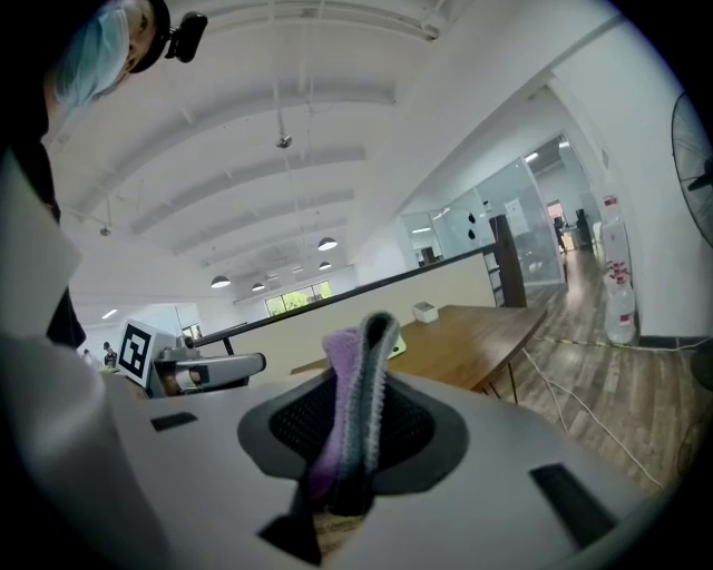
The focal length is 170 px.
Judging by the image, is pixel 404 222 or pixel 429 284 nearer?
pixel 429 284

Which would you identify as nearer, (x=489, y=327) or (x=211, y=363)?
(x=211, y=363)

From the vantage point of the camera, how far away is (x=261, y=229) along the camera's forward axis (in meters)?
4.198

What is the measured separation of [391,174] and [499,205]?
7.737 feet

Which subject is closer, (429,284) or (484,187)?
(429,284)

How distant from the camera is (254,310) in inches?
211.93

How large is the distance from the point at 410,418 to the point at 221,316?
6.980 meters

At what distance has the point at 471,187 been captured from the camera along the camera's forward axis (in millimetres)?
3129

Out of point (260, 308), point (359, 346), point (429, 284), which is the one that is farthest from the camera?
point (260, 308)

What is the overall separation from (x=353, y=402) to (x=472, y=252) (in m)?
1.439

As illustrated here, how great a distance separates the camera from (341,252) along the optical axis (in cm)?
627.1

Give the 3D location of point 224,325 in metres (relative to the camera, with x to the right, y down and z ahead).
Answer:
(-4.775, 1.427, 4.899)

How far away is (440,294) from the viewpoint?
3.359 ft

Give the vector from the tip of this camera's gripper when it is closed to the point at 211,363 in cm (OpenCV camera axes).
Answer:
(-15.2, 3.1, 2.8)

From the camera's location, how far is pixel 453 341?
56.6 centimetres

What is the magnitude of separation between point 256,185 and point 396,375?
4.092 metres

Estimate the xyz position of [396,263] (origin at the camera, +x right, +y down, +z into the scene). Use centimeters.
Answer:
(91.6, -55.5, 412.5)

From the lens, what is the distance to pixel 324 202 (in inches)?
168.33

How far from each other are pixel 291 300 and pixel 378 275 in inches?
126.21

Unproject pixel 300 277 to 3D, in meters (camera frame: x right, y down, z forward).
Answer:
(-2.170, -0.278, 5.924)

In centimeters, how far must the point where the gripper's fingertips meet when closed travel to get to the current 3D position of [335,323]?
77.0

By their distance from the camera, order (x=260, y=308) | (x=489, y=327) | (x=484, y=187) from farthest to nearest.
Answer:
(x=260, y=308) > (x=484, y=187) > (x=489, y=327)

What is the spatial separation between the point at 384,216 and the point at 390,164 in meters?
1.124

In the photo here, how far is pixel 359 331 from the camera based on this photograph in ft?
0.316

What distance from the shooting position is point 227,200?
2.824 meters

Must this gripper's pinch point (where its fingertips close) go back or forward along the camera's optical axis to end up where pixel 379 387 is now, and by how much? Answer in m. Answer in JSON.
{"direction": "back", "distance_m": 0.030}

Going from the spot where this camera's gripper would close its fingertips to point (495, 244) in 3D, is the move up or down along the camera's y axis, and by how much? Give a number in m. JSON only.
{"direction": "up", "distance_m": 0.466}
